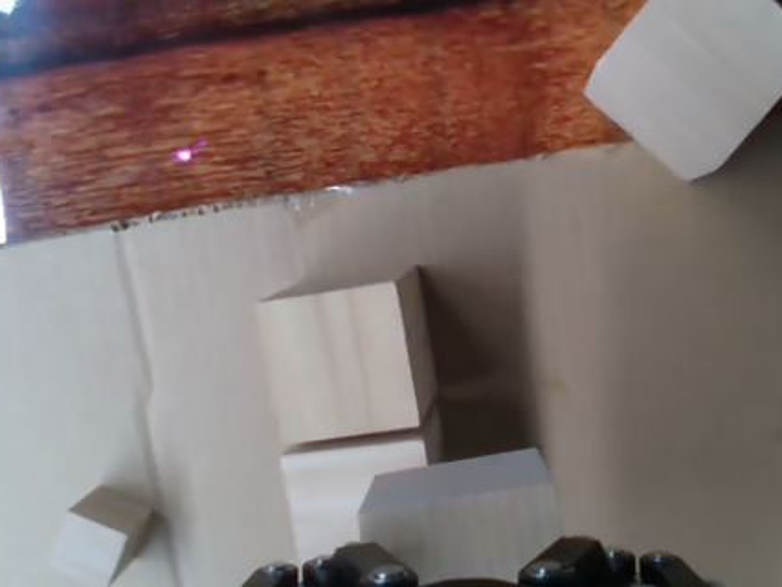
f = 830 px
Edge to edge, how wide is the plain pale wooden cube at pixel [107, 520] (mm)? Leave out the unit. 36
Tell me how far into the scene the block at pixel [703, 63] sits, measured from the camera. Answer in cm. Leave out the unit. 31.0
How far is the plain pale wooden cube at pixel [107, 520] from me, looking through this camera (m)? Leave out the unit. 0.387
